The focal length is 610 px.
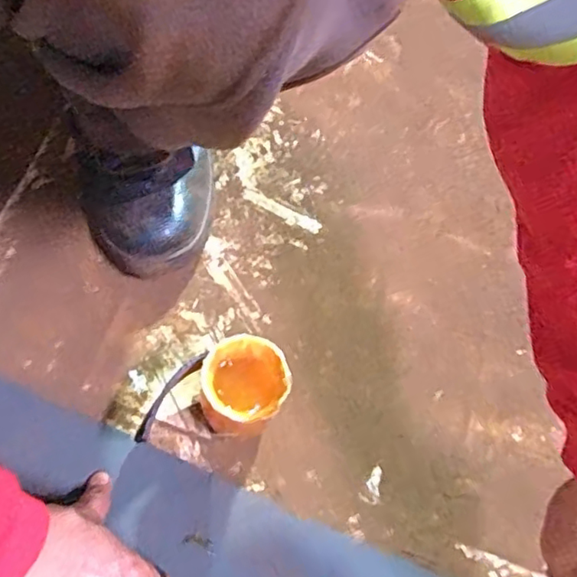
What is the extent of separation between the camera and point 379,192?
0.58 m

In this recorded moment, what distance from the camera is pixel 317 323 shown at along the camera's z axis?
0.52 m

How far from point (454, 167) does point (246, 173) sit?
210 millimetres

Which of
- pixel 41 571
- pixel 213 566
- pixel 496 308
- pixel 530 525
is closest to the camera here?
pixel 41 571

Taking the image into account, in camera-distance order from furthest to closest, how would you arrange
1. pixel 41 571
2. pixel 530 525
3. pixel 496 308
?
pixel 496 308, pixel 530 525, pixel 41 571

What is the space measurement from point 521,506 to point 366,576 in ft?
0.45

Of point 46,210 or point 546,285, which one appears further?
point 46,210

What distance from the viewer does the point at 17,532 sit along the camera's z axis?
0.979 ft

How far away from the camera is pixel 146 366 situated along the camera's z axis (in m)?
0.48

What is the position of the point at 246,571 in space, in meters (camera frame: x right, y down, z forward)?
(-0.034, 0.204, 0.434)

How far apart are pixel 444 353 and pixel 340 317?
0.304 ft

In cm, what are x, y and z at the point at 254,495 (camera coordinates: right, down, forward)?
(-2.9, 15.7, 45.6)

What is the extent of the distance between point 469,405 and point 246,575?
224mm

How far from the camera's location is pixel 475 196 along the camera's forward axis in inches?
24.07

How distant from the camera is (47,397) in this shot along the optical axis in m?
0.46

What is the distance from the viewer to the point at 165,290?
0.51 m

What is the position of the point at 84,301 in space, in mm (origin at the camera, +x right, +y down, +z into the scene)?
(-176, 12, 497)

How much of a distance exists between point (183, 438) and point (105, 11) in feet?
1.16

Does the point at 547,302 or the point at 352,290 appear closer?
the point at 547,302

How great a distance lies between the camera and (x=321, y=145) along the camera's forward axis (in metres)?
0.59

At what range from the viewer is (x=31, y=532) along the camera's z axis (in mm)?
308

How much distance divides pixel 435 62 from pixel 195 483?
48.6cm
